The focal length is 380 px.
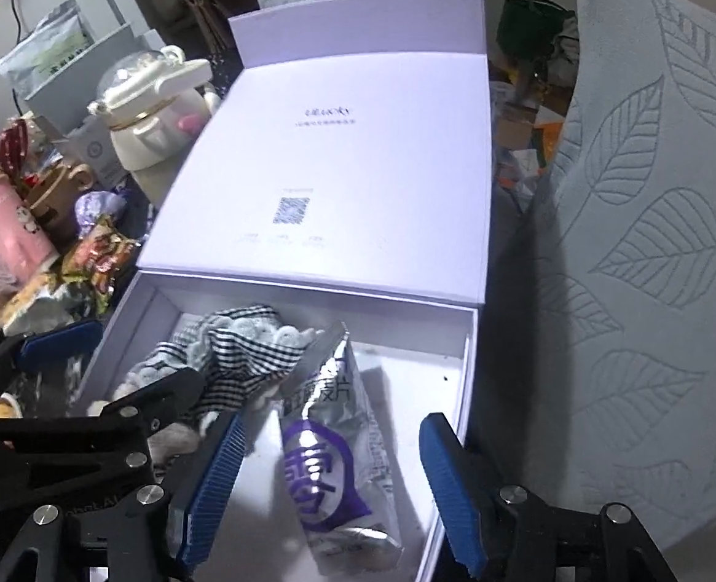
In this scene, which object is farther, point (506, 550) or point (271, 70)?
point (271, 70)

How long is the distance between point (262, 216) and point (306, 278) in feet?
0.179

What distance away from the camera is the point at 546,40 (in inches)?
50.42

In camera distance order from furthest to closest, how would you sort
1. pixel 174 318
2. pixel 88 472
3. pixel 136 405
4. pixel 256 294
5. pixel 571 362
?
pixel 571 362 > pixel 174 318 > pixel 256 294 > pixel 136 405 > pixel 88 472

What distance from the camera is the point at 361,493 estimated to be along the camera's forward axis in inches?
5.86

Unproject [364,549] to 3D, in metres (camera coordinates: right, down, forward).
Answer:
(0.004, 0.111, 0.136)

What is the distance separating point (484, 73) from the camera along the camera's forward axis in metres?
0.241

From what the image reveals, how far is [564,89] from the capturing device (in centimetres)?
135.2

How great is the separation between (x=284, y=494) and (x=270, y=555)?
3.8 centimetres

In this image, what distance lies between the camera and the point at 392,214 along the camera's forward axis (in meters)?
0.202

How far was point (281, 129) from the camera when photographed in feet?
0.829

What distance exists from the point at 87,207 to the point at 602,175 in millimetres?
539

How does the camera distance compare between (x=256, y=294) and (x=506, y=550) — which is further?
(x=256, y=294)

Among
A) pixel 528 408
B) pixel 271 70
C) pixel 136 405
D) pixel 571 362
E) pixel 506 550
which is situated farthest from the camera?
pixel 528 408

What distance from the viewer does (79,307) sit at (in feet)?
1.010

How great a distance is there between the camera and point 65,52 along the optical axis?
36.2 cm

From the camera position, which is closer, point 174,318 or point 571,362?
point 174,318

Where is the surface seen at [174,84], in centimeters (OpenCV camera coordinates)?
(-14.7, -17.5, 25.4)

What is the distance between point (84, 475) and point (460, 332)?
0.581ft

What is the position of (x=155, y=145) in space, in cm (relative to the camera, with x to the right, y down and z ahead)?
(-16.7, -12.6, 27.0)

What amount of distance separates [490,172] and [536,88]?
1.676 m

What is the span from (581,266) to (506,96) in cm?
148.8

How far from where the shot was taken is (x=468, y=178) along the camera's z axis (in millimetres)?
202
